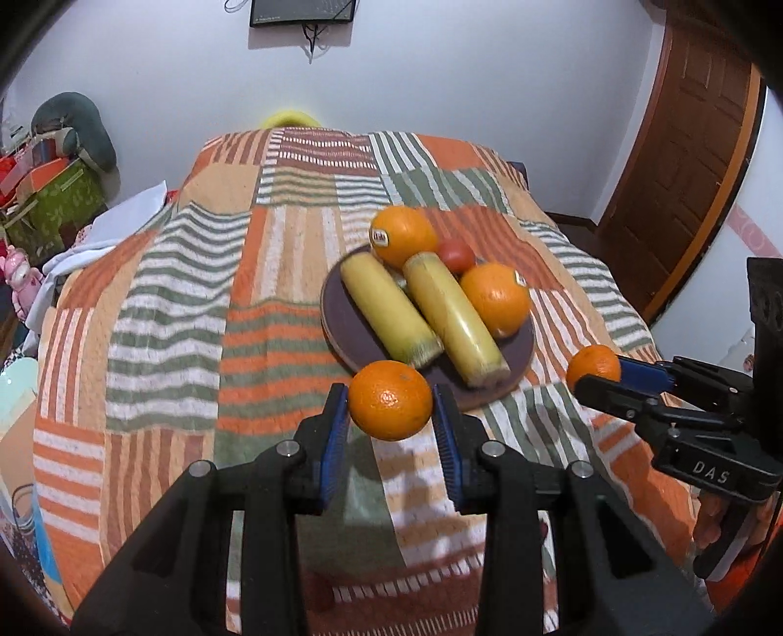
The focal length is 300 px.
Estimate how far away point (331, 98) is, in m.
1.008
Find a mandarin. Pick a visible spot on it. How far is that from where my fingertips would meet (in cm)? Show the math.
Where the fingertips would meet: pixel (392, 394), depth ≈ 13.1 cm
Mandarin: pixel (390, 399), depth ≈ 10.4 cm
Forward = object depth − fingertip depth = 10.4 − 13.1 = -2.7 cm
Right of the fingertips ≈ -0.1 cm
Down from the fingertips ≈ -0.5 cm
Total distance = √(forward² + right² + down²) = √((-2.7)² + (-0.1)² + (-0.5)²) = 2.7 cm
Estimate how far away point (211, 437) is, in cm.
15.9
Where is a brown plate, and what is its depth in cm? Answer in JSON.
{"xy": [343, 323], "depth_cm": 23.3}
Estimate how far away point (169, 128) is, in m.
0.836
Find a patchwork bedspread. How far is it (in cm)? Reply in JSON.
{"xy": [167, 313], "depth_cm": 21.3}
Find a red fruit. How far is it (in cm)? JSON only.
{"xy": [456, 256], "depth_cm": 27.0}
